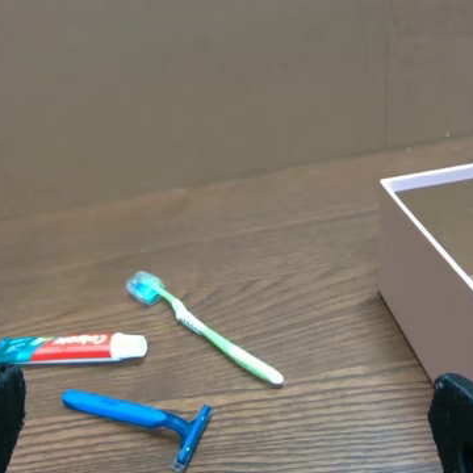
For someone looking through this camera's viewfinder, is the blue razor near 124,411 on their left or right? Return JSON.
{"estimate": "left"}
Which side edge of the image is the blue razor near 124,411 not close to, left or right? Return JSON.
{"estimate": "right"}
